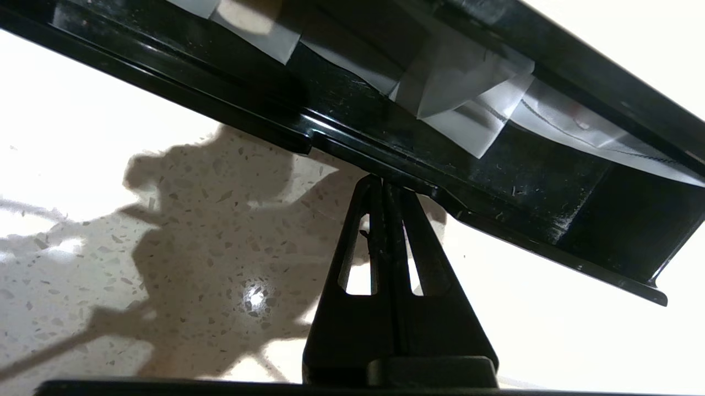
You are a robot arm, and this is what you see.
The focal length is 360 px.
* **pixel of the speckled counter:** 166,247
